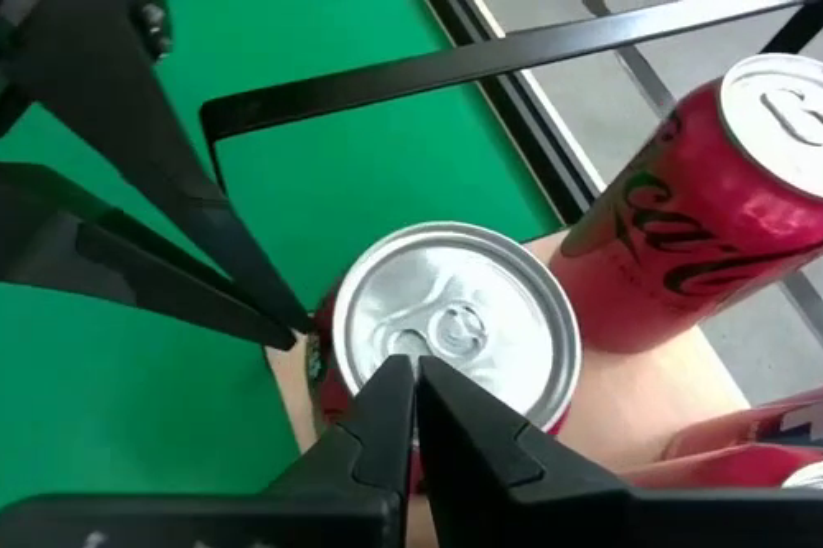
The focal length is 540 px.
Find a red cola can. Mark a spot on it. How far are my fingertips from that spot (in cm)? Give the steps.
Where the fingertips would meet: at (422, 385), depth ≈ 10.9 cm
Red cola can: at (448, 295), depth ≈ 12.3 cm
Forward = object depth - fingertip depth = 12.3 - 10.9 = 1.4 cm
Right of the fingertips ≈ 0.7 cm
Down from the fingertips ≈ -1.8 cm
Distance = √(forward² + right² + down²) = √(1.4² + 0.7² + (-1.8)²) = 2.4 cm
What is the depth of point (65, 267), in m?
0.100
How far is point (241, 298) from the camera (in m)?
0.118
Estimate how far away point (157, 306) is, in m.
0.109
